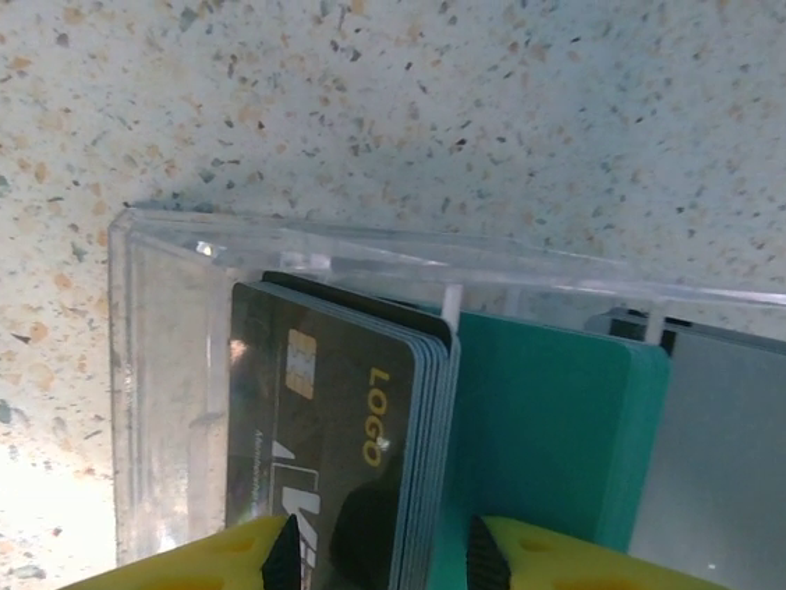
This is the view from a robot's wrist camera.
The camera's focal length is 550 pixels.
<question>need to line up on the credit cards at pixel (x=335, y=405), how much each way
Give it in cm.</question>
<answer>Left by 0.8 centimeters / up by 2.5 centimeters</answer>
